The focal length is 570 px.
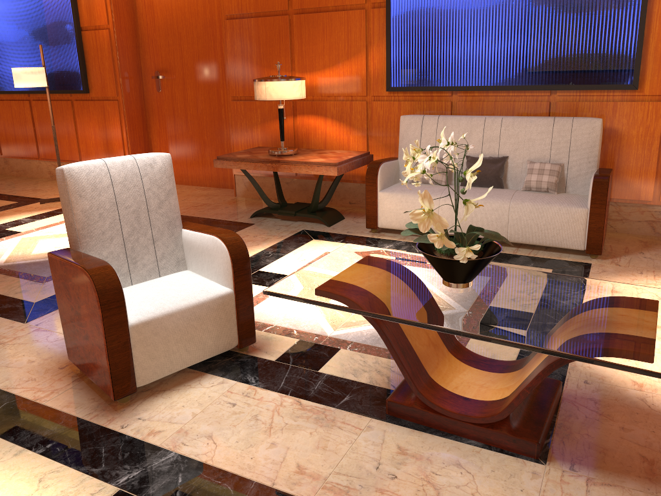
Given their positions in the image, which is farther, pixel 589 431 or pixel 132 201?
pixel 132 201

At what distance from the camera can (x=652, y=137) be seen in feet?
14.1

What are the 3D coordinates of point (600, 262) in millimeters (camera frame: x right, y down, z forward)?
(1870, 259, 3960)

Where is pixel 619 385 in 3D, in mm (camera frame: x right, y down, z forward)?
(1243, 691, 2461)

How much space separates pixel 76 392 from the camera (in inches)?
99.6

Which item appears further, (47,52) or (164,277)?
(47,52)

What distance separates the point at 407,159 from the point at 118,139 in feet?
17.9

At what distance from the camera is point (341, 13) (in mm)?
5190

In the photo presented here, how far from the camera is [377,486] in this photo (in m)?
1.91

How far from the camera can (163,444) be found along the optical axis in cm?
216

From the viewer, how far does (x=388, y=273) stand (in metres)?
2.46

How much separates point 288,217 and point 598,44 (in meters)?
2.93

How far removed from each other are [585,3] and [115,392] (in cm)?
409

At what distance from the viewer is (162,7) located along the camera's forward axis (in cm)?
655

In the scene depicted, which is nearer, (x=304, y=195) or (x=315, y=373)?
(x=315, y=373)

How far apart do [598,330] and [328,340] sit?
1.41 meters

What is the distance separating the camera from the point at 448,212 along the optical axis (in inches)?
173

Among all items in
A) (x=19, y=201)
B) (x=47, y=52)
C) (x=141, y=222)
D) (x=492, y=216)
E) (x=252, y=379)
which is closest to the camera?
(x=252, y=379)

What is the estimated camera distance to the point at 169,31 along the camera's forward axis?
659 cm

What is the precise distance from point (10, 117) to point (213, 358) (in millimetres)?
6524

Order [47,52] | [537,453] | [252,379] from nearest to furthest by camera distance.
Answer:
[537,453]
[252,379]
[47,52]

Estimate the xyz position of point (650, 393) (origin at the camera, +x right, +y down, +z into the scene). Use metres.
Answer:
(1.34, 0.71, 2.40)

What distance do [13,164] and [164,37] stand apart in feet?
10.4
